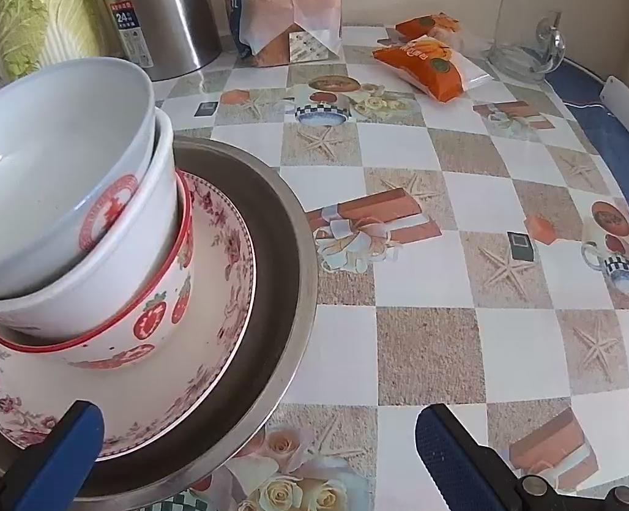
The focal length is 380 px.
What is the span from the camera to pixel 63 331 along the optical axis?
104mm

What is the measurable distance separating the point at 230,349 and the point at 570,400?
212 millimetres

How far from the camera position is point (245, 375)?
0.15 m

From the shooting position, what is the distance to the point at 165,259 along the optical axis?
0.14 meters

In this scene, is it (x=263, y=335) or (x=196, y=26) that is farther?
(x=196, y=26)

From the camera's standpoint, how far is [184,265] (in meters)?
0.15

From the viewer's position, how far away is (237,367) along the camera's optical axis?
0.486 feet

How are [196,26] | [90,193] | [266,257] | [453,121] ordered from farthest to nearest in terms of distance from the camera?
[196,26], [453,121], [266,257], [90,193]

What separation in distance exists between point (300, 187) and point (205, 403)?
186 millimetres

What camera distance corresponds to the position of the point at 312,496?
16.4 centimetres

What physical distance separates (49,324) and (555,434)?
0.864ft

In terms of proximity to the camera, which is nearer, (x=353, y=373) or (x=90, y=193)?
(x=90, y=193)

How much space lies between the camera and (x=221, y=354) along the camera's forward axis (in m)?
0.16

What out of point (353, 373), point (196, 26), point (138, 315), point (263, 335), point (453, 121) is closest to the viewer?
point (138, 315)

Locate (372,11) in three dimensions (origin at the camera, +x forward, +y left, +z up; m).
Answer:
(0.468, -0.099, 0.361)

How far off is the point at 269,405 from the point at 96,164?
0.12 metres

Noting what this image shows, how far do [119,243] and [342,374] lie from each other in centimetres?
14.5

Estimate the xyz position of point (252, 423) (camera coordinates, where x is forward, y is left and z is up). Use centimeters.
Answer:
(12.9, 2.2, -6.3)

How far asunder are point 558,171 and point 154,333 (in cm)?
36.4

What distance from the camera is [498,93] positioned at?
37.5 cm

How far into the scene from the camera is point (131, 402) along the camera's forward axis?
0.16 metres

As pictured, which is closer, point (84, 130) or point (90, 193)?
point (90, 193)

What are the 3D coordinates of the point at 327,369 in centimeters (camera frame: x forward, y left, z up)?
(20.4, -0.8, -6.4)
